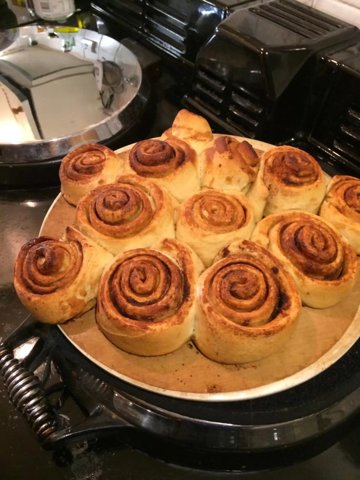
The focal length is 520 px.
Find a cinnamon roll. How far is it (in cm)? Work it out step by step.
Location: (244, 305)
Edges: (230, 363), (259, 246)
Apparent size = √((259 − 230)² + (363 − 246)²) = 121 px
Physical size ≈ 10.8 cm
Distance = focal length × physical size / apparent size = 520 × 10.8 / 121 = 46.4 cm
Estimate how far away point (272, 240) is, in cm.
51.6
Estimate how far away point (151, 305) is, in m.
0.463
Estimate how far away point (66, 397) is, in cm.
50.6
